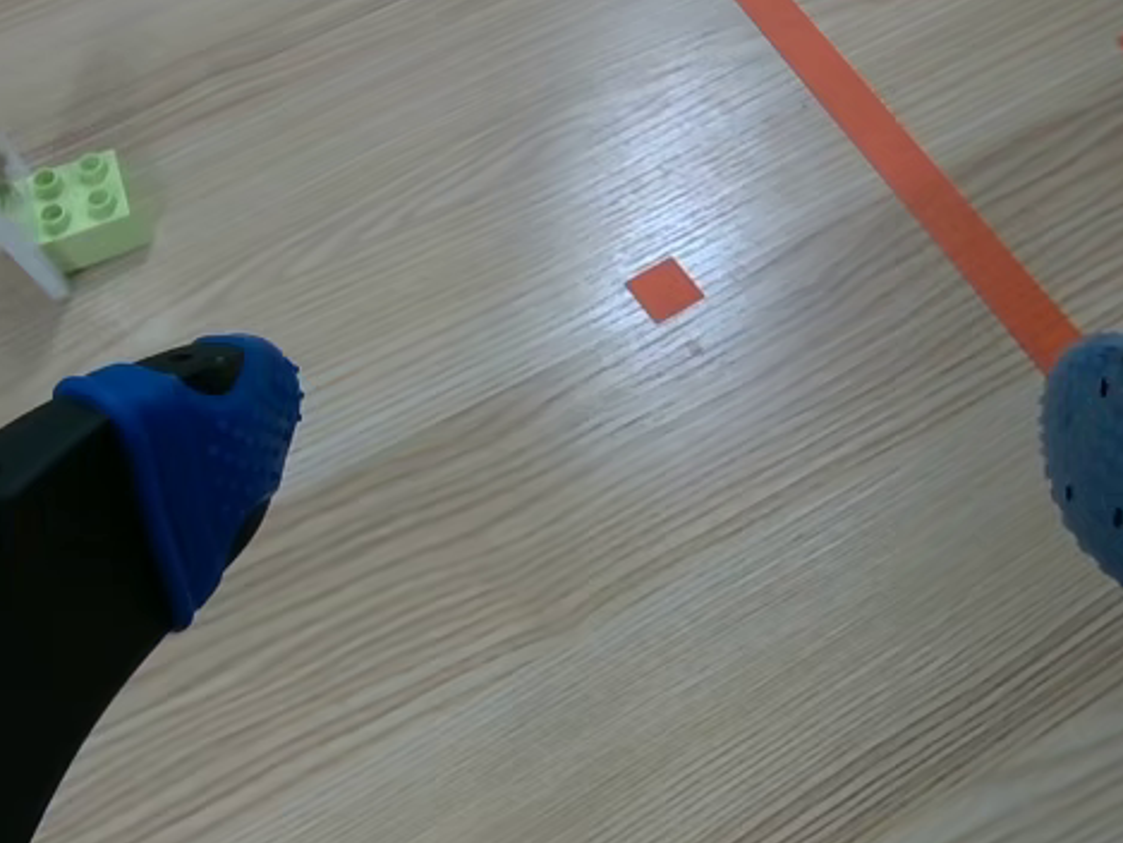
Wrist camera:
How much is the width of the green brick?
approximately 34 mm

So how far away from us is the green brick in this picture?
approximately 333 mm

